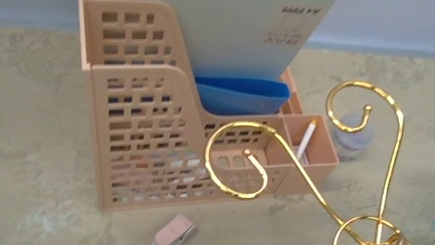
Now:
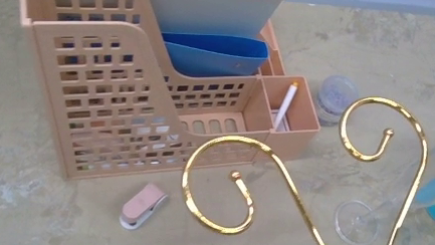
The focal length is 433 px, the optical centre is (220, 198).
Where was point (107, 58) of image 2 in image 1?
[150, 98]
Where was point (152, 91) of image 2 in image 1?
[187, 127]
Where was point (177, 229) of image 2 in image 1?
out of view
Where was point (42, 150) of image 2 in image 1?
[80, 183]
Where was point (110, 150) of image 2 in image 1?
[143, 182]
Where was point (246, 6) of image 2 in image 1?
[270, 52]
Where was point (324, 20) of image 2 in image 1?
[338, 65]
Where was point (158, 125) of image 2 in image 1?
[190, 158]
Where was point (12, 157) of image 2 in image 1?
[52, 190]
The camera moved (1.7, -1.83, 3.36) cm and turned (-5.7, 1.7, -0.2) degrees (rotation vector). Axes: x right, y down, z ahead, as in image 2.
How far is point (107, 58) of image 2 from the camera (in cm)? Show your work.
Same point in image 1: (150, 98)
Lens distortion: small
With the camera's turn undone = (150, 98) rotated by (5.7, -1.7, 0.2) degrees = (135, 50)
Parallax in x = 135 - 107 = 28 px
Pixels from centre = 135 - 220 = -85 px
Depth = (focal length * move right - pixels from centre * move ahead) / parallax = (433 * 1.7 - (-85) * 3.36) / 28 = (736.1 - (-285.6)) / 28 = 1021.7 / 28 = 36.5 cm
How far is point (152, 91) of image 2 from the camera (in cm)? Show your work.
Same point in image 1: (187, 127)
Lens distortion: small
With the camera's turn undone = (187, 127) rotated by (5.7, -1.7, 0.2) degrees = (174, 81)
Parallax in x = 174 - 152 = 22 px
Pixels from centre = 174 - 220 = -46 px
Depth = (focal length * move right - pixels from centre * move ahead) / parallax = (433 * 1.7 - (-46) * 3.36) / 22 = (736.1 - (-154.56)) / 22 = 890.66 / 22 = 40.5 cm
